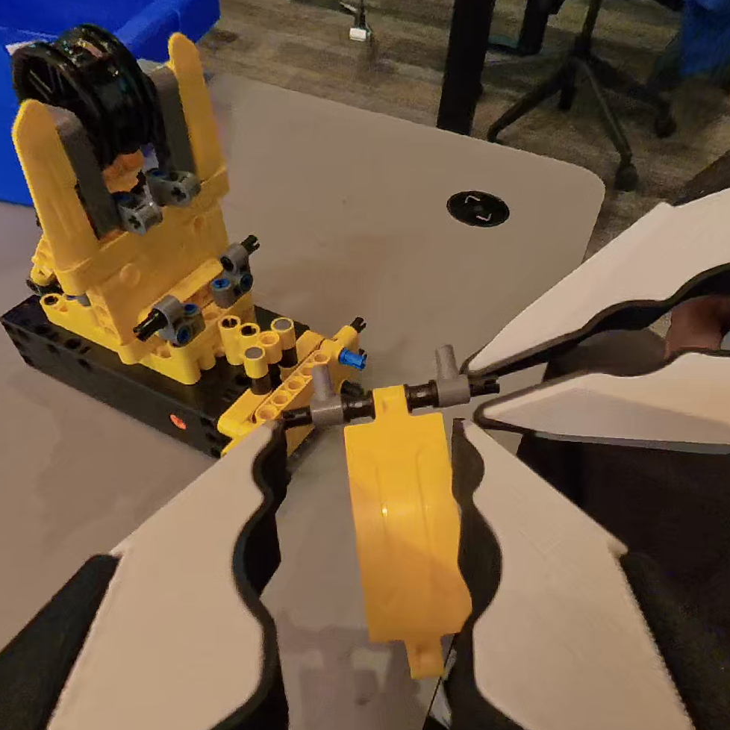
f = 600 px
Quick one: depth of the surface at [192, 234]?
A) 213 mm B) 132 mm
A

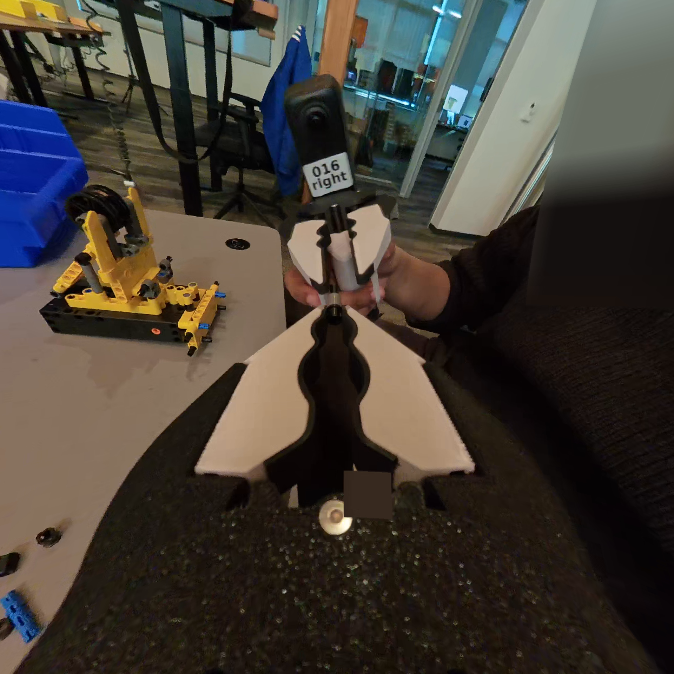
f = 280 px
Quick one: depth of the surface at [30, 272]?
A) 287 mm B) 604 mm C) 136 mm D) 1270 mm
A

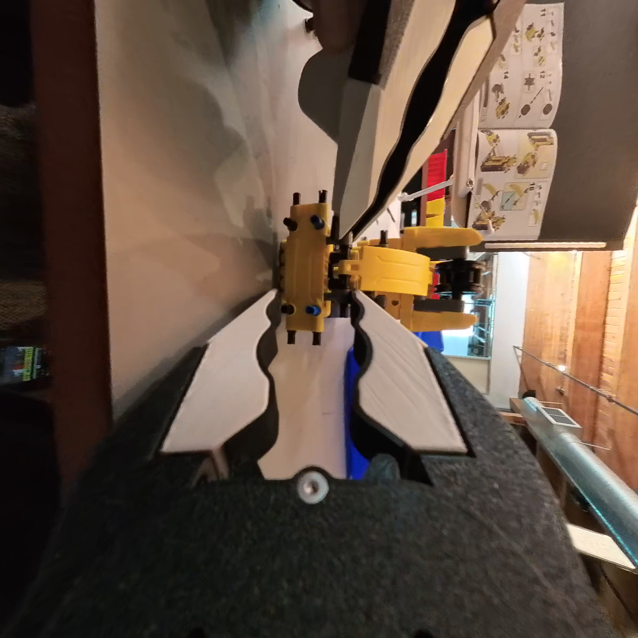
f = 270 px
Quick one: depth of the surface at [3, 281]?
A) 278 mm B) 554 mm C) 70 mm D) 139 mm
B

